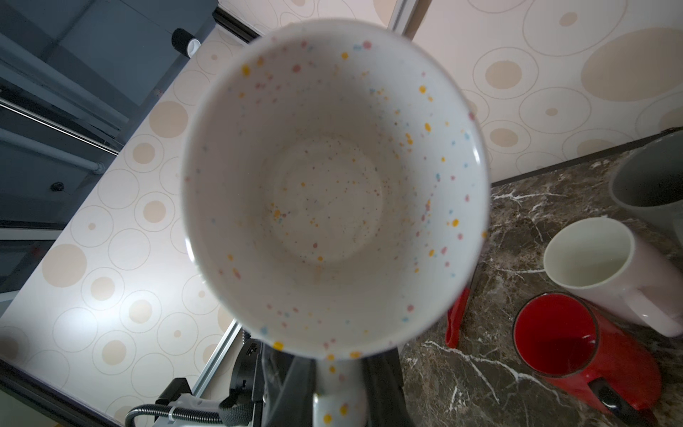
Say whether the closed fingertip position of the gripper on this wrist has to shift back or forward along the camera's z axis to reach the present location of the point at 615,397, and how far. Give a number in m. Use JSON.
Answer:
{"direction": "forward", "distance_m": 0.105}

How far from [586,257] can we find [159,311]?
879mm

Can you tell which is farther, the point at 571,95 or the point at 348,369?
the point at 571,95

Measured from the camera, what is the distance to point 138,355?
2.048 ft

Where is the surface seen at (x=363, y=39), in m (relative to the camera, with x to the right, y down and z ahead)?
(0.006, -0.045, 0.067)

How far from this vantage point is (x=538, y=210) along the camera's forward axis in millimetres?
472

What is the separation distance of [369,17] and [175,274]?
0.75 meters

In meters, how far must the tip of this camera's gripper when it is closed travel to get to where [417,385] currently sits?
0.56

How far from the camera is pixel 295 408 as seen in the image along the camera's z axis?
0.06 m

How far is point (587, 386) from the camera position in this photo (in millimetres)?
220

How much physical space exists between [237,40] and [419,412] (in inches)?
40.36

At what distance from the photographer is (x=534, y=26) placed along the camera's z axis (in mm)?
349

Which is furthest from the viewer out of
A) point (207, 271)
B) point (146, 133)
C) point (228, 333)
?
point (146, 133)

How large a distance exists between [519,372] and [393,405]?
16.56 inches

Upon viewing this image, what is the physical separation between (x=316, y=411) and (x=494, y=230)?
608mm

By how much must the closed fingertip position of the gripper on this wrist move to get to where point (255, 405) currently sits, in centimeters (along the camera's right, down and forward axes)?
(-7.4, 10.7, 11.3)

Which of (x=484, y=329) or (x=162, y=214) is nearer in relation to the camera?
(x=484, y=329)

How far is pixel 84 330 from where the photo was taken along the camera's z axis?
24.20 inches

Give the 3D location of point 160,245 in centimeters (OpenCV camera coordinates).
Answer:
(-49.7, 8.7, 65.4)

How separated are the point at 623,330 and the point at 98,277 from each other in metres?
1.03

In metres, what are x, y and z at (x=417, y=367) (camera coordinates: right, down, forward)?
(0.177, 0.341, 0.556)

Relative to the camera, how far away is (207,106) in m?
0.07

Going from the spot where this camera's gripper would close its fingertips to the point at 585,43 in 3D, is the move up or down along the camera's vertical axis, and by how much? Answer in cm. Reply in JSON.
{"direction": "up", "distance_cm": 27.1}

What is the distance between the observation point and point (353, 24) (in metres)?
0.07

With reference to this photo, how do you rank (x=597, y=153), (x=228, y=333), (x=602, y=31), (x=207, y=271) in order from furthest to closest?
(x=228, y=333) → (x=597, y=153) → (x=602, y=31) → (x=207, y=271)

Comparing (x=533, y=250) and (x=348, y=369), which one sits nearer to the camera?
(x=348, y=369)

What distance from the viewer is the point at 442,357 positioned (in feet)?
1.64
